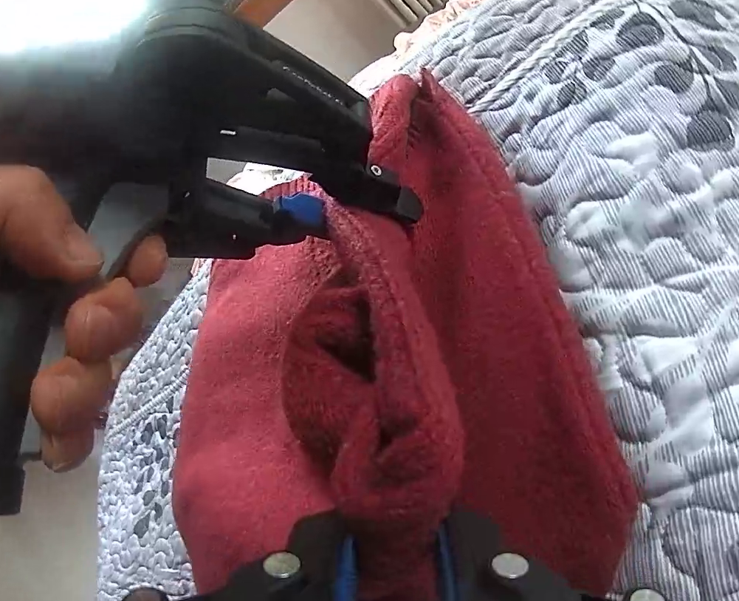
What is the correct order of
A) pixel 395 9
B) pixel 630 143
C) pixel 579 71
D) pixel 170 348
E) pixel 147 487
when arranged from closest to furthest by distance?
1. pixel 630 143
2. pixel 579 71
3. pixel 147 487
4. pixel 170 348
5. pixel 395 9

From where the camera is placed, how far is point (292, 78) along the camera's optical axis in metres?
0.11

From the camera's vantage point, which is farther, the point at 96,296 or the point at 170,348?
the point at 170,348

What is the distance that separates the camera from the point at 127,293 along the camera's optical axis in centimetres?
9.3

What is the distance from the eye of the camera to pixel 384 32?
4.906 ft

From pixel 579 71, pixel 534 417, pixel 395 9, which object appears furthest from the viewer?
pixel 395 9

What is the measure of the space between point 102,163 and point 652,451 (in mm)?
175

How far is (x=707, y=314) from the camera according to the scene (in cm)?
12.3

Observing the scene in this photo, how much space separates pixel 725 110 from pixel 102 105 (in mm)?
213

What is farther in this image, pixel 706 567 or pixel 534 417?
pixel 534 417

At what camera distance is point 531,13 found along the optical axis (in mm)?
240

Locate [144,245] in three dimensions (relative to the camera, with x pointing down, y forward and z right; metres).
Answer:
(-0.015, 0.101, -0.055)

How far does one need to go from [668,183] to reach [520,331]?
0.293 ft

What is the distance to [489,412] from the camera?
0.498 ft

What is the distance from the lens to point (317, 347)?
13.3 centimetres

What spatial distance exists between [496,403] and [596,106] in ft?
0.51

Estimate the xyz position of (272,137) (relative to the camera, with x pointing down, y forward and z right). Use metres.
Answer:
(-0.051, 0.132, -0.030)

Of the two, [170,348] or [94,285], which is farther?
[170,348]

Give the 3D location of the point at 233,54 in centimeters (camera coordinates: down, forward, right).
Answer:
(-5.9, 9.3, -3.2)

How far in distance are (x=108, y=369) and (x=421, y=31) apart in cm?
119.8

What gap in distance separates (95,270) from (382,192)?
4.37 inches

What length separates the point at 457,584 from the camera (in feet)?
0.23

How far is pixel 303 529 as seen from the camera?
8.7cm
